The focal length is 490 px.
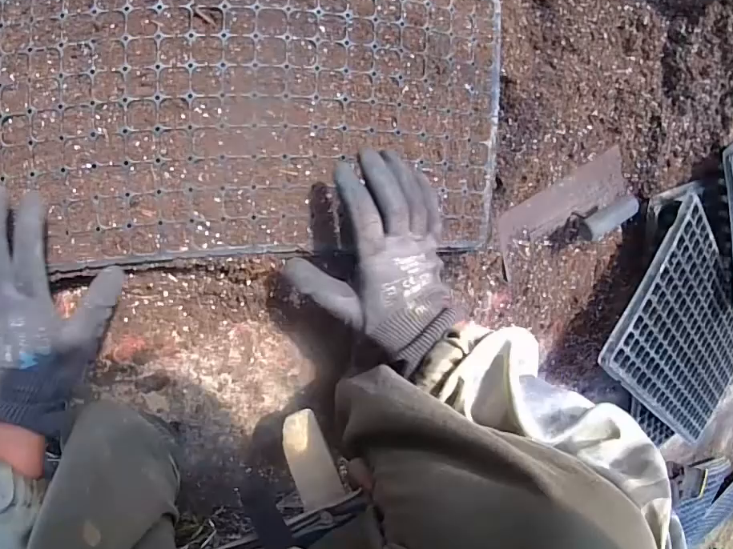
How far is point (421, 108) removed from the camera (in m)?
0.432

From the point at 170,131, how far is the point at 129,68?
0.064 m

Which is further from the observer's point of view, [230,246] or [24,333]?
[230,246]

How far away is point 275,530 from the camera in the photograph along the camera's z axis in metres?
0.358

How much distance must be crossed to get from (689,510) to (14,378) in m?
1.517

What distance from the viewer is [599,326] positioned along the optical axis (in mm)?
685

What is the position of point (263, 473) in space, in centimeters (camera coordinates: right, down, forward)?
(-11.5, 22.6, 51.9)

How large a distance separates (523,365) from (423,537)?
0.202m

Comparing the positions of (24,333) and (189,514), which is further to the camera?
(189,514)

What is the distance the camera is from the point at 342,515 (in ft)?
1.233

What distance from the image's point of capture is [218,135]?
1.221 feet

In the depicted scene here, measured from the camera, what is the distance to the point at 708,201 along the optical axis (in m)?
0.652

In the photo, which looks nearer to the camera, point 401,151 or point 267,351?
point 401,151

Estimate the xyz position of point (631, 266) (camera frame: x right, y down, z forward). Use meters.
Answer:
(0.386, -0.025, 0.644)

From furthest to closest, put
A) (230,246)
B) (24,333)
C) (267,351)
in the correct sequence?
(267,351)
(230,246)
(24,333)

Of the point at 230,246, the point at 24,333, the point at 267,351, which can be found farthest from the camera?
the point at 267,351

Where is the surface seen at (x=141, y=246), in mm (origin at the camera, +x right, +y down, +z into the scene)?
(-179, -27, 369)

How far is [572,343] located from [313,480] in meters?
0.449

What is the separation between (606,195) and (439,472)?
506 millimetres

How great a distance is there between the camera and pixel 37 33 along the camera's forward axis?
0.288m

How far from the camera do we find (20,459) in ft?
0.870

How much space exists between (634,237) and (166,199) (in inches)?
23.73

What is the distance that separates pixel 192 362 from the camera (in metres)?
0.458
